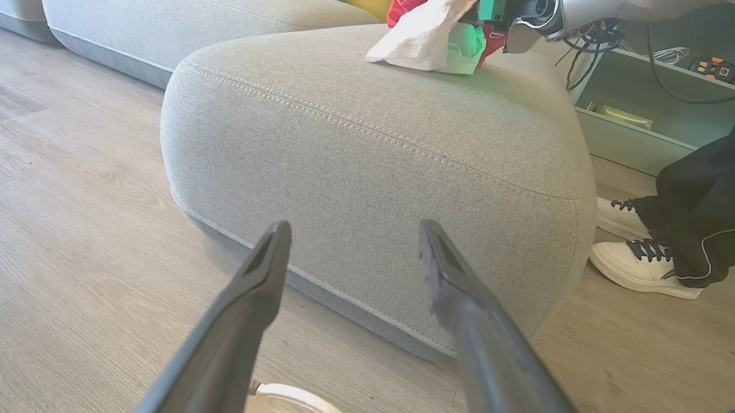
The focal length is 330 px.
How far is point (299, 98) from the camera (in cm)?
36.2
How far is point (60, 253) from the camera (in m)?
0.532
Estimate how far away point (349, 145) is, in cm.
34.2
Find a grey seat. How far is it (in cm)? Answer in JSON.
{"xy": [373, 141], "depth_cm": 33.5}
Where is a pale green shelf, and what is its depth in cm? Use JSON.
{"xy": [632, 141], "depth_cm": 137.8}
